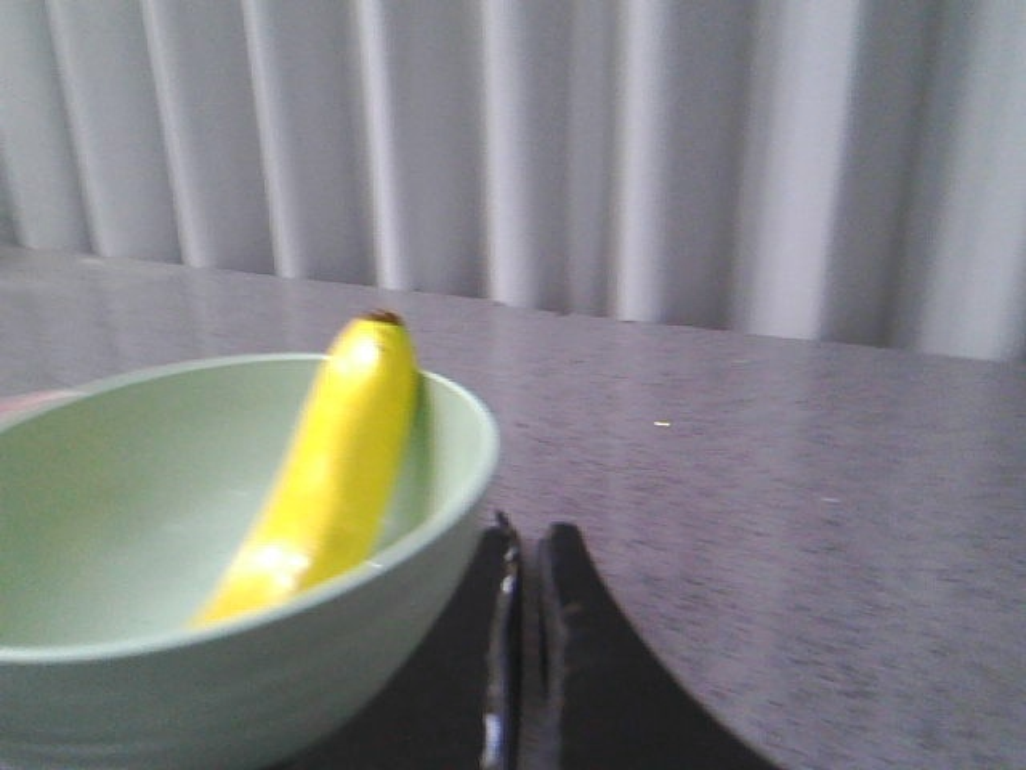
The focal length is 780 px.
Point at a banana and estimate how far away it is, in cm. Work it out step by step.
Location: (318, 522)
Opposite edges: (283, 464), (382, 513)
Apparent span = √((382 − 283)² + (513 − 464)²) = 110 px
Physical span ≈ 4.1 cm
Distance = focal length × physical span ÷ apparent span = 780 × 4.1 ÷ 110 = 29.1 cm
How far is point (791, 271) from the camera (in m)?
0.638
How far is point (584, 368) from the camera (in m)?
0.596
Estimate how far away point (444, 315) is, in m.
0.727
